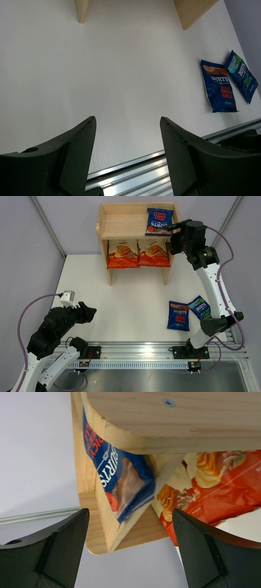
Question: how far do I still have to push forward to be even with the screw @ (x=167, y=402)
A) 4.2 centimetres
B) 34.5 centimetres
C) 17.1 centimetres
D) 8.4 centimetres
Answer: A)

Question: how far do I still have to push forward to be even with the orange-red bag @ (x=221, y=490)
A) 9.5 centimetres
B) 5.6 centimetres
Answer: A)

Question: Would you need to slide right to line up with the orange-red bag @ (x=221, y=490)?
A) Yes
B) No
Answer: A)

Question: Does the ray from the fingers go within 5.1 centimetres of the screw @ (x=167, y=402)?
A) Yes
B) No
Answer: B)

